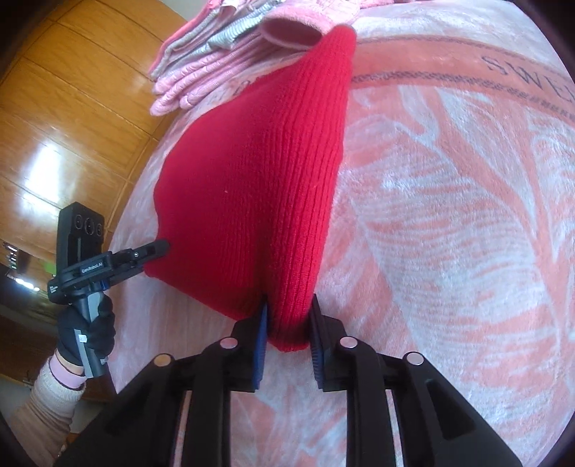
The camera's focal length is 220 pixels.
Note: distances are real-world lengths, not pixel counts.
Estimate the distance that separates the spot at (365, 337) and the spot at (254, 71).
440 millimeters
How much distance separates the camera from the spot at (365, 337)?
92 millimeters
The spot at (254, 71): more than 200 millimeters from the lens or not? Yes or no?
yes
